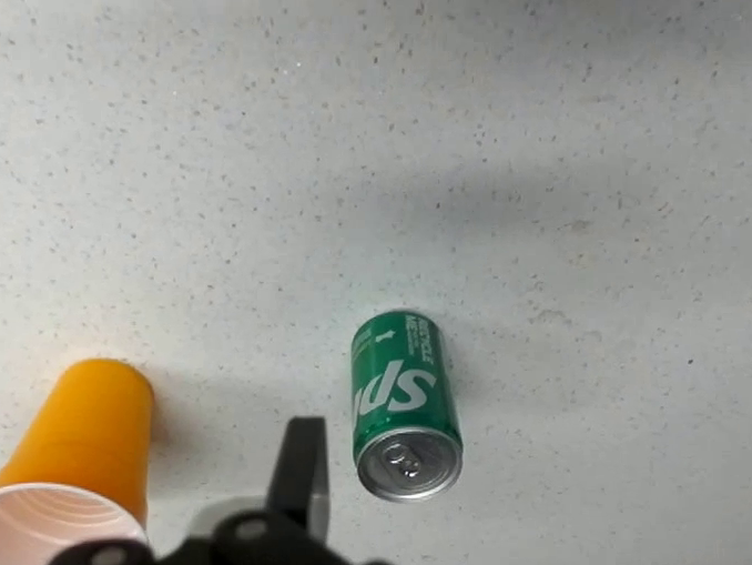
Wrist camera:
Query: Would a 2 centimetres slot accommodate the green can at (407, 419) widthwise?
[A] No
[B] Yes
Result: [A] No
